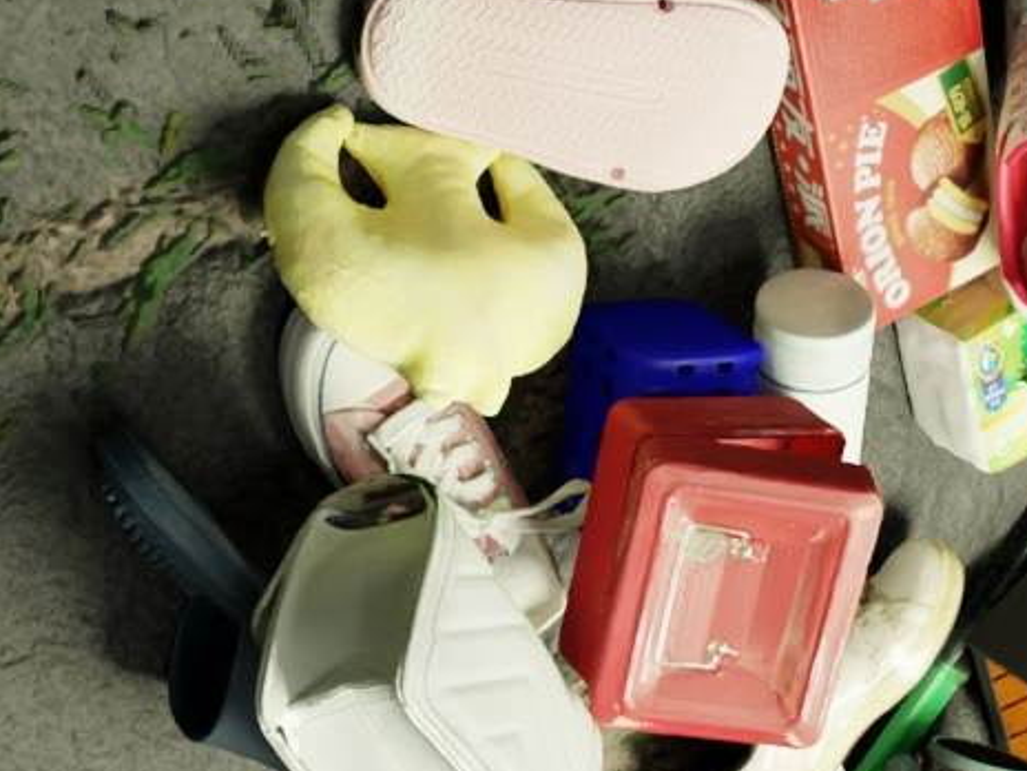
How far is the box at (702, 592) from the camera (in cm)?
104.3
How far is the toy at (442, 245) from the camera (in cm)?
96.2
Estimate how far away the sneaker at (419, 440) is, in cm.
103.3
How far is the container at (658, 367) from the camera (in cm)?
109.5
